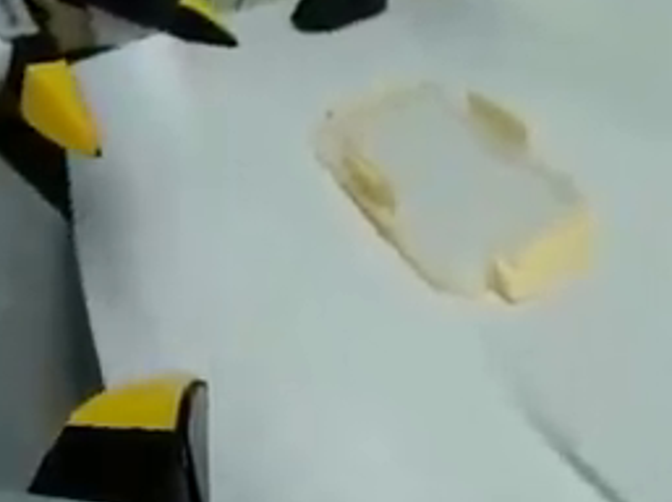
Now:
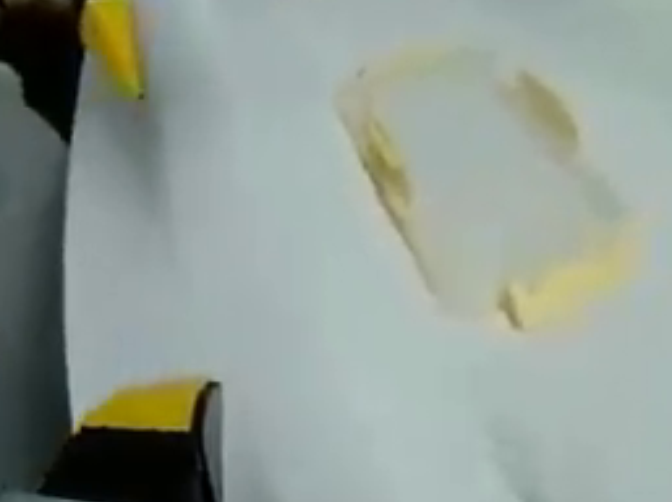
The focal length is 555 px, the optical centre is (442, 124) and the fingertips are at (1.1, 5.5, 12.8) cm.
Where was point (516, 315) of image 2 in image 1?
[506, 292]
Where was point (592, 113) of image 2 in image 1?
[539, 121]
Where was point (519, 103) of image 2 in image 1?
[475, 121]
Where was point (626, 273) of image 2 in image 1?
[597, 246]
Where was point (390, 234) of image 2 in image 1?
[378, 242]
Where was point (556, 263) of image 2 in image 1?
[533, 246]
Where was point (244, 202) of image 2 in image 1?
[243, 237]
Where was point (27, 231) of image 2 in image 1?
[46, 294]
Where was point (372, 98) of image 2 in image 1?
[349, 134]
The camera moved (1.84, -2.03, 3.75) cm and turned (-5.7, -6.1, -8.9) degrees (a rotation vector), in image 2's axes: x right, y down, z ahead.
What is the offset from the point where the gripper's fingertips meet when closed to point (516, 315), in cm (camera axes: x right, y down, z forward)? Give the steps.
Match in image 1: (506, 292)
Lens distortion: small
With the camera's turn undone = (506, 292) rotated by (5.7, 6.1, 8.9) degrees = (542, 248)
Parallax in y = 248 - 315 = -67 px
Pixels from centre = 248 - 124 = 124 px
Depth = (focal length * move down - pixels from centre * move ahead) / parallax = (555 * (-2.03) - 124 * 3.75) / (-67) = (-1126.65 - 465) / (-67) = -1591.65 / (-67) = 23.8 cm
Right of the camera ~ 3.3 cm
Down from the camera ~ 8.6 cm
Offset = (right, down, depth) - fingertips = (3.3, 8.6, 23.8) - (1.1, 5.5, 12.8) = (2.2, 3.1, 11.0) cm
Between the fingers? no
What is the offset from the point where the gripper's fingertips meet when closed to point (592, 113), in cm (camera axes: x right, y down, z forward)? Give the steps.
Match in image 1: (539, 121)
Lens distortion: small
With the camera's turn undone = (539, 121) rotated by (5.7, 6.1, 8.9) degrees = (605, 85)
Parallax in y = 85 - 113 = -28 px
Pixels from centre = 85 - 124 = -39 px
Depth = (focal length * move down - pixels from centre * move ahead) / parallax = (555 * (-2.03) - (-39) * 3.75) / (-28) = (-1126.65 - (-146.25)) / (-28) = -980.4 / (-28) = 35.0 cm
Right of the camera ~ 9.7 cm
Down from the camera ~ -0.7 cm
Offset = (right, down, depth) - fingertips = (9.7, -0.7, 35.0) - (1.1, 5.5, 12.8) = (8.6, -6.2, 22.2) cm
Between the fingers? no
